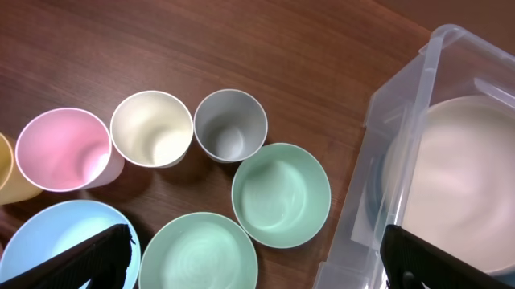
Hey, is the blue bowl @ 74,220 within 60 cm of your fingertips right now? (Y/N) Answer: Y
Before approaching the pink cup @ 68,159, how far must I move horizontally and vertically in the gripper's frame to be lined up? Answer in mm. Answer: The alignment correction needed for the pink cup @ 68,159 in the gripper's own frame is 209 mm to the left and 68 mm down.
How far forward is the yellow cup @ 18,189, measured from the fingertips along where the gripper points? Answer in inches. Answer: Approx. 4.9 in.
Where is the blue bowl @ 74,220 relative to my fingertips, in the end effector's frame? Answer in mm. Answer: In the gripper's frame, the offset from the fingertips to the blue bowl @ 74,220 is 202 mm to the left, 128 mm down and 149 mm forward.
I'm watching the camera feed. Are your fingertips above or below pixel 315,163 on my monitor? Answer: In the picture, the fingertips are below pixel 315,163.
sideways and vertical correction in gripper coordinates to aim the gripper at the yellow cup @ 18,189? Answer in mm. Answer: Aligning the claw with the yellow cup @ 18,189 in the tool frame takes 219 mm to the left and 69 mm down.
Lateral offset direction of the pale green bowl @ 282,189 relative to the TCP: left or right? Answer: From what I can see, right.
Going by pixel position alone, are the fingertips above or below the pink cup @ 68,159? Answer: In the image, the fingertips are below the pink cup @ 68,159.
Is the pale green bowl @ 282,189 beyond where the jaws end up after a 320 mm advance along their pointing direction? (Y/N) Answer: N
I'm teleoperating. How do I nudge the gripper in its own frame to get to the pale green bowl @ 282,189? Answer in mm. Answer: The gripper should go 33 mm to the right, 134 mm down and 216 mm forward.
